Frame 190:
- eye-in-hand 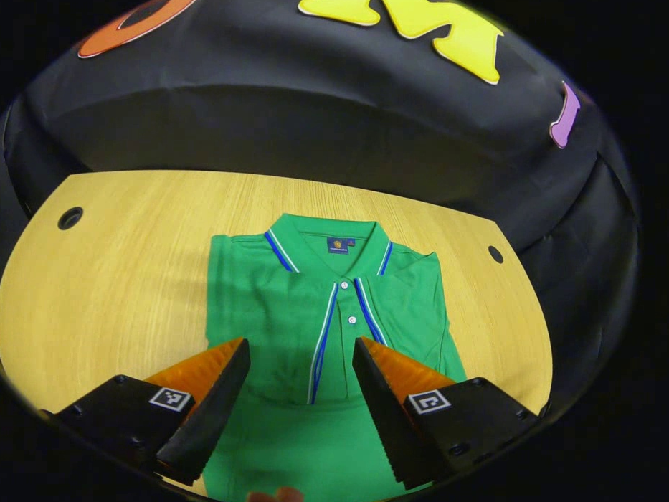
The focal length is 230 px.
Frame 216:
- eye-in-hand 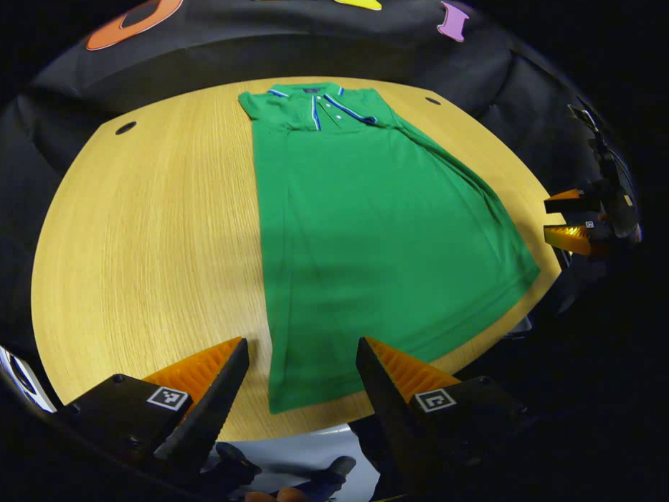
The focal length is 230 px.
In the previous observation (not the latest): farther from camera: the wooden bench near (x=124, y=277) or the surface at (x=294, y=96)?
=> The surface at (x=294, y=96)
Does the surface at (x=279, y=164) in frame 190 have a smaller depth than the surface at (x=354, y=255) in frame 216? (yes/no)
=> No
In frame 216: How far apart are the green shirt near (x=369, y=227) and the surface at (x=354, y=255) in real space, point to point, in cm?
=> Roughly 3.8 centimetres
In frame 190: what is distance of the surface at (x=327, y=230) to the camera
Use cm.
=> Roughly 30.7 centimetres
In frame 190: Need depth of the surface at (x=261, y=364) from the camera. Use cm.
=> Roughly 17.3 centimetres
